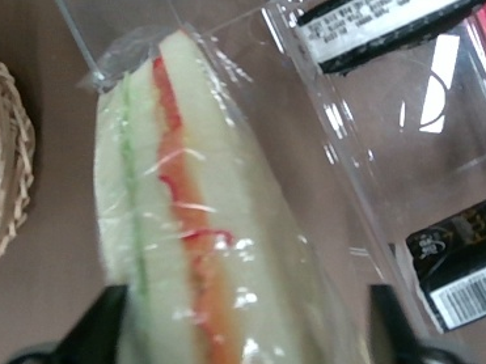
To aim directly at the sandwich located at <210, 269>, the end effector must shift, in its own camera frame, up.
